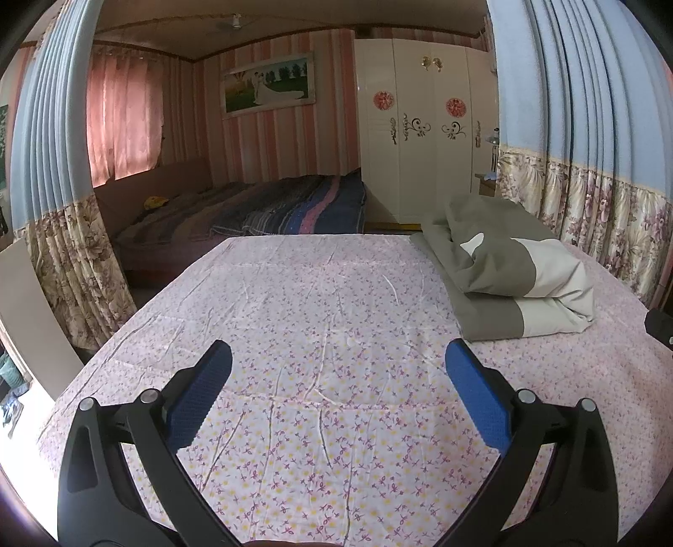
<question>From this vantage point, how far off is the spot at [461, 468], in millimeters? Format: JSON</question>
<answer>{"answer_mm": 146}</answer>
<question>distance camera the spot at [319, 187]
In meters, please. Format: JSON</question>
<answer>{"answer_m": 2.36}</answer>
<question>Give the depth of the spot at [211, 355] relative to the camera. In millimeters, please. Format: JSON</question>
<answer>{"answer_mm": 88}</answer>
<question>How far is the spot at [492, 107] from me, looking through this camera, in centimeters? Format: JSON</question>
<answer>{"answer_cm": 202}</answer>
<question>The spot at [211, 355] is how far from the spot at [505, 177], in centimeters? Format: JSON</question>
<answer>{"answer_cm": 77}</answer>
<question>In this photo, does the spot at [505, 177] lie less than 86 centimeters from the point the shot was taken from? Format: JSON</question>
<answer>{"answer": true}</answer>
